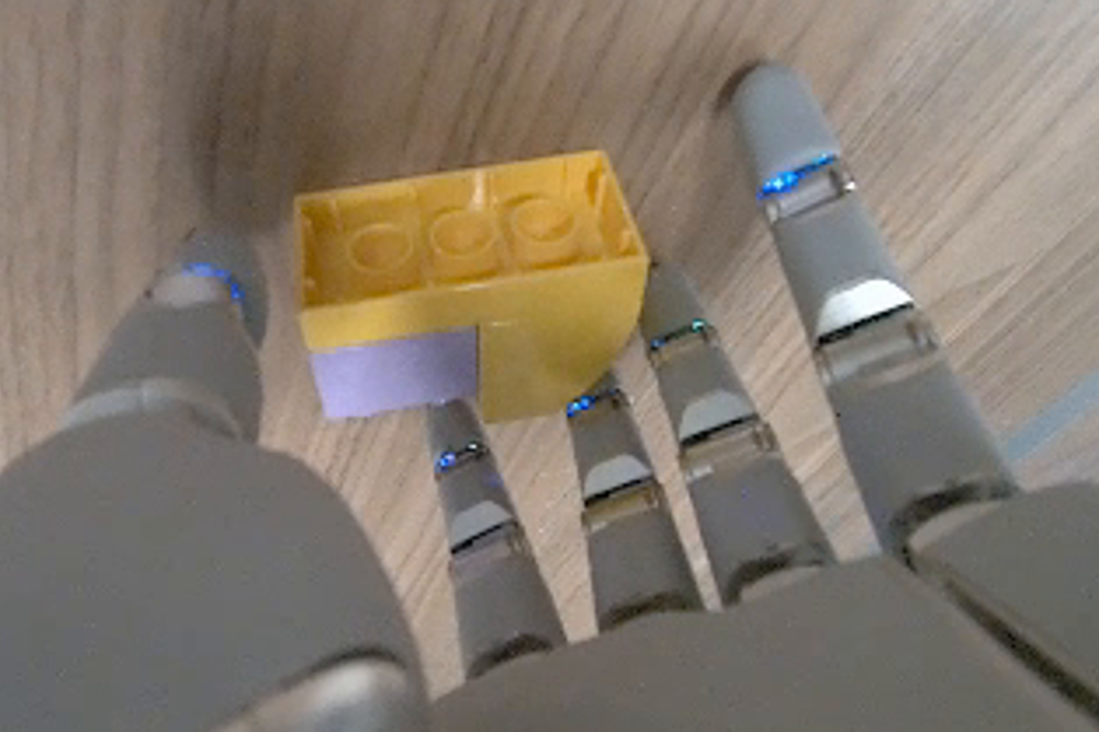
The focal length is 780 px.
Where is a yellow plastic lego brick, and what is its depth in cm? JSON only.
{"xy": [498, 250], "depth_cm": 14.4}
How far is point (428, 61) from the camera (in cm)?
13.9
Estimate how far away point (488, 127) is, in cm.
15.0
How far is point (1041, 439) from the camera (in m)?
0.275
